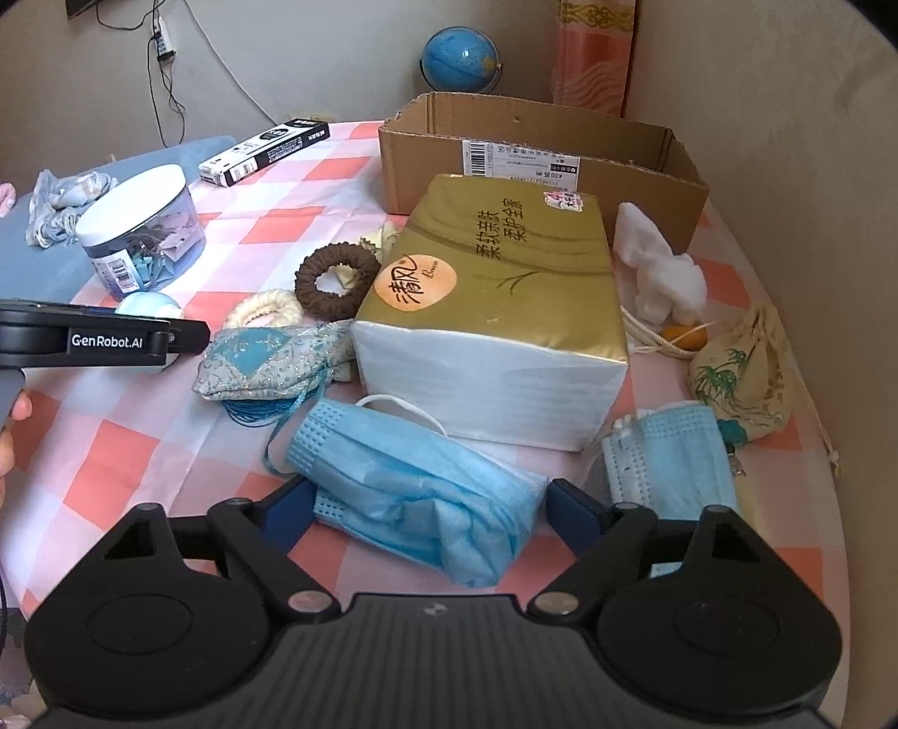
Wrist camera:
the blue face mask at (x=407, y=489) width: 4 cm
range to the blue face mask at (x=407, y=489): 12 cm
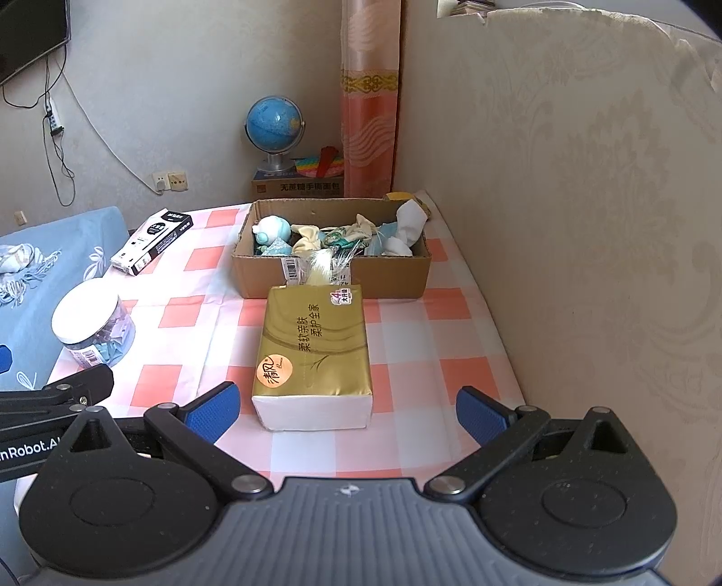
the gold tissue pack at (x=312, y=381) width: 9 cm
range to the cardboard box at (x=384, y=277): 38 cm
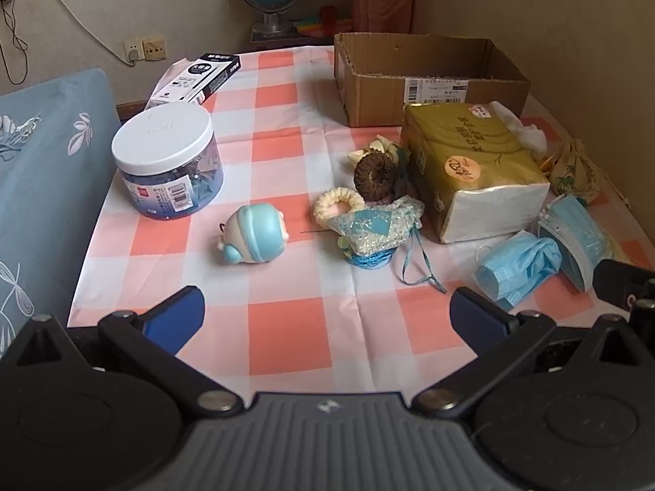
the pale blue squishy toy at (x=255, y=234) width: 5 cm
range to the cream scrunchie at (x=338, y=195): 33 cm
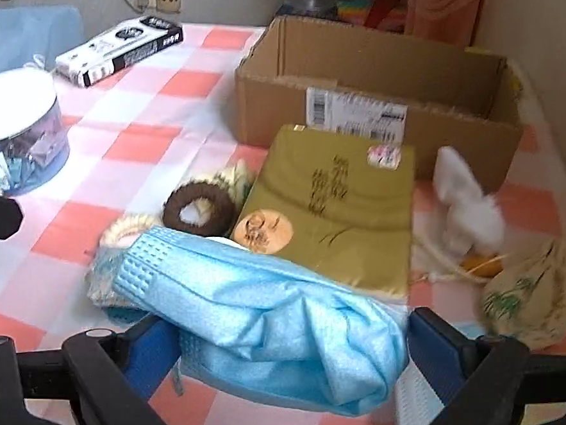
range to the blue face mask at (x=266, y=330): 12 cm
